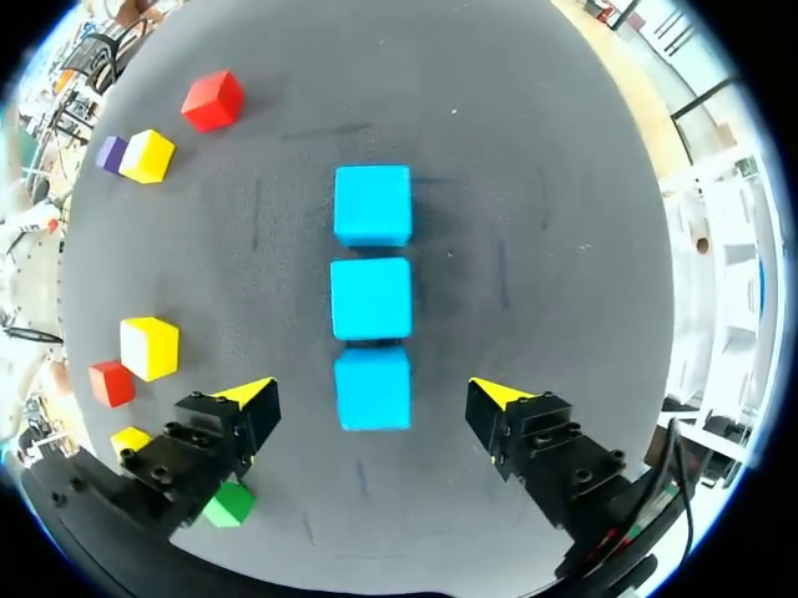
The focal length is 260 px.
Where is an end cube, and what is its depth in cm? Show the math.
Position in the image: (372, 390)
Edges: (336, 390), (411, 386)
Span in pixels = sqrt((411 - 336)^2 + (390 - 386)^2) = 75 px
Real span: about 3.0 cm
Depth = focal length * real span / span in pixels = 260 * 3.0 / 75 = 10.4 cm
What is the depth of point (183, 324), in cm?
13.1
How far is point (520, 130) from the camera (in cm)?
13.0
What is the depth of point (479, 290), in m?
0.130
